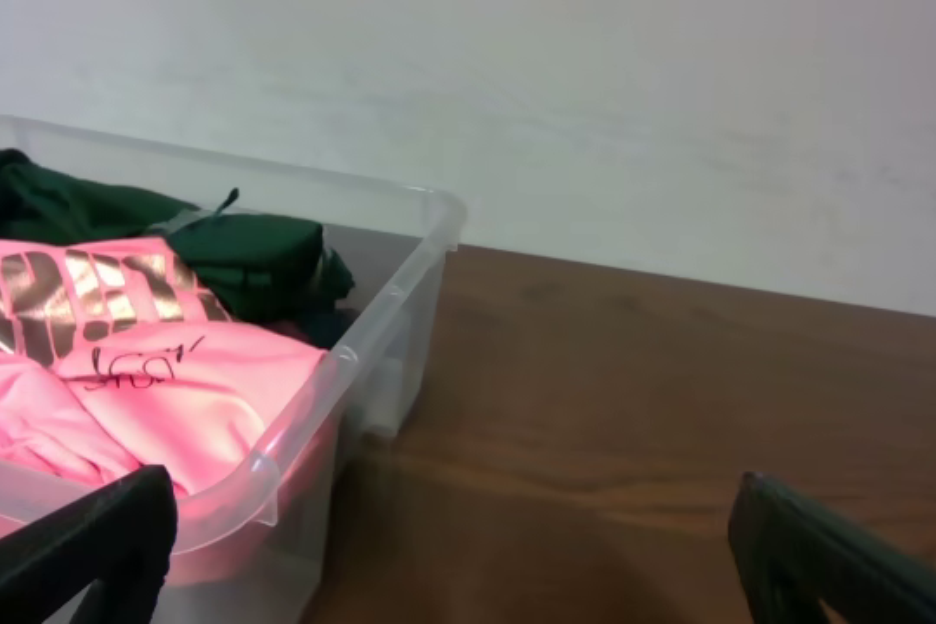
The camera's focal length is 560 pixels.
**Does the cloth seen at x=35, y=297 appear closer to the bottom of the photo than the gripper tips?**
no

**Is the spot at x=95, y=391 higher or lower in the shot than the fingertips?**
higher

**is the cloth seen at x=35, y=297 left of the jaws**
yes

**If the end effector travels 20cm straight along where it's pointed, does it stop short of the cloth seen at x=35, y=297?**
no

